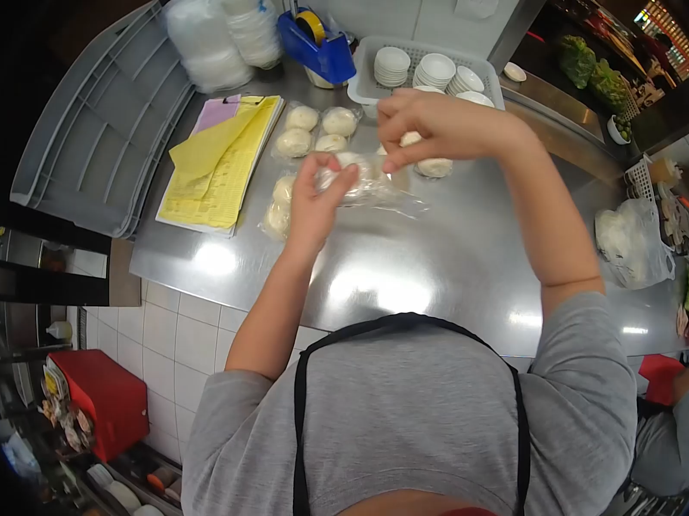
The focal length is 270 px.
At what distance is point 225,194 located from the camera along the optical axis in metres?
0.478

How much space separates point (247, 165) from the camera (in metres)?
0.480

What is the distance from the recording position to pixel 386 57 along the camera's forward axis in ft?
1.447

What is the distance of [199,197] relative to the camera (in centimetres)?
48.5

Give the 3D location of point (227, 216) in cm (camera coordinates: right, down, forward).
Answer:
(-22.5, -7.9, 47.0)

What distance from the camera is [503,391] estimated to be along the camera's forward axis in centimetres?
16.3

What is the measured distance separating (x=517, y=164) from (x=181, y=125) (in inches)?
29.46

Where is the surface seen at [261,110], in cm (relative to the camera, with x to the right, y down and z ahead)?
(-19.4, -33.1, 50.9)

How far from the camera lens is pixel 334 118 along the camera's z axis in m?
0.458

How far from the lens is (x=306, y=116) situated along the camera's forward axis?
1.524ft

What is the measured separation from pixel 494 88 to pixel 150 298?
1.947 meters

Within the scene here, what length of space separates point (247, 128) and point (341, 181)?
375mm

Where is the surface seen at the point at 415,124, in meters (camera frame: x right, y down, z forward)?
(0.056, -0.109, 0.191)

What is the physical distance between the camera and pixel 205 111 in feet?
1.683

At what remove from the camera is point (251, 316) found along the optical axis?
0.310 meters
